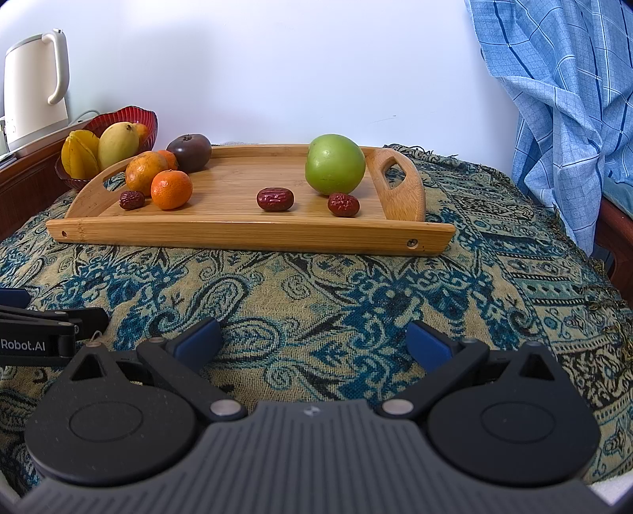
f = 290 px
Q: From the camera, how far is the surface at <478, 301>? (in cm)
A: The camera is 17.1 cm from the surface at <478, 301>.
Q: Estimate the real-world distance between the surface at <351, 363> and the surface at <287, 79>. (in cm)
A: About 58.5 cm.
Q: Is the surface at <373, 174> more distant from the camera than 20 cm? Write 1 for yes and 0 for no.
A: 1
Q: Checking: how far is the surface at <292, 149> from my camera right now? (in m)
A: 0.409 m, roughly.
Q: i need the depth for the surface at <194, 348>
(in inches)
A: Maybe 3.9 in.
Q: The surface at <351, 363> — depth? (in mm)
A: Around 138 mm.
